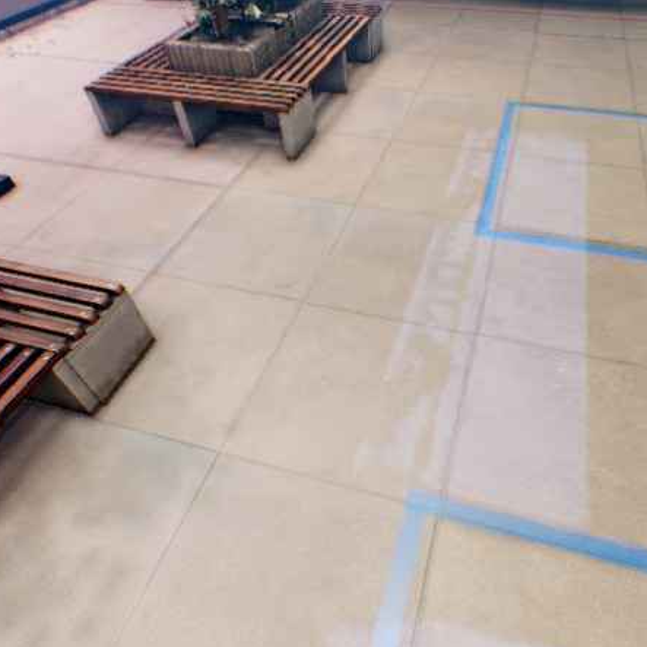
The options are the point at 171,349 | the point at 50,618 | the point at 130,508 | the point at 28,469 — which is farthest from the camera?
the point at 171,349

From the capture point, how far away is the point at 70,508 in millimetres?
3048

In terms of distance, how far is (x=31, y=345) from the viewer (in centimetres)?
320

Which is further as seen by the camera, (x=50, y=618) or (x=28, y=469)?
(x=28, y=469)

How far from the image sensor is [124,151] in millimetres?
6316

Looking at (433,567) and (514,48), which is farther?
(514,48)

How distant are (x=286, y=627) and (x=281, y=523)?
21.8 inches

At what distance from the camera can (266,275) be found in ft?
14.4

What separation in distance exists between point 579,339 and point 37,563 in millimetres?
3927

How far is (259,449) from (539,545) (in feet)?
6.06

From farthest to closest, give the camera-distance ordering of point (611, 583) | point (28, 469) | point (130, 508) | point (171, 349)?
point (171, 349) → point (28, 469) → point (130, 508) → point (611, 583)

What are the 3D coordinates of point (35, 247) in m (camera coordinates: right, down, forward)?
(-2.78, -0.73, 5.03)

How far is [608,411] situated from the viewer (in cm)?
303

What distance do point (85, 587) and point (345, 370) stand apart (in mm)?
2042

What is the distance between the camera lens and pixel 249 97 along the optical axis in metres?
5.63

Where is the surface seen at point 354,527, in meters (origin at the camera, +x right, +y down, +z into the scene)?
(0.19, 1.22, 2.72)

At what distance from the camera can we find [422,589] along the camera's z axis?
244cm

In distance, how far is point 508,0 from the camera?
31.9 feet

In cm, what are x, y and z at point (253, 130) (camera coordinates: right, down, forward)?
(-87, -251, 645)

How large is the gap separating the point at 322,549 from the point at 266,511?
0.42 metres

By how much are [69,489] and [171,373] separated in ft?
3.29

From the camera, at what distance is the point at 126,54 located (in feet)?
28.9

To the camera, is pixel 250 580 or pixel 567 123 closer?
pixel 250 580
